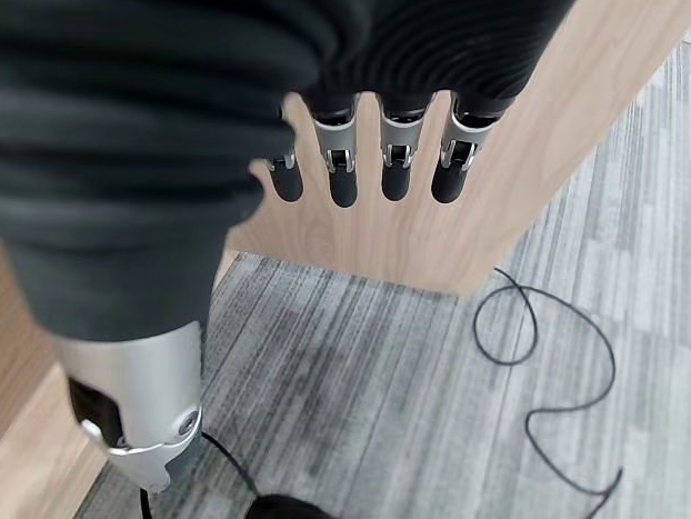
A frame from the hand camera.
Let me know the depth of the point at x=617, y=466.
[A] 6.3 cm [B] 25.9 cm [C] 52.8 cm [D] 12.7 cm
[C] 52.8 cm
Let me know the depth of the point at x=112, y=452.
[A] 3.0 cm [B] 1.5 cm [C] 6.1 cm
[C] 6.1 cm
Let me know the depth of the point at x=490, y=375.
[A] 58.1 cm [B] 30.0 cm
[A] 58.1 cm
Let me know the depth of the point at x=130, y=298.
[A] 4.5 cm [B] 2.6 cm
[A] 4.5 cm
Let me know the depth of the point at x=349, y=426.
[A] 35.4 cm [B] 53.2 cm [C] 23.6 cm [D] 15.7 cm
[B] 53.2 cm
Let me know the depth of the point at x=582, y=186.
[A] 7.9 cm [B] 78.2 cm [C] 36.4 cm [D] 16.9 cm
[B] 78.2 cm
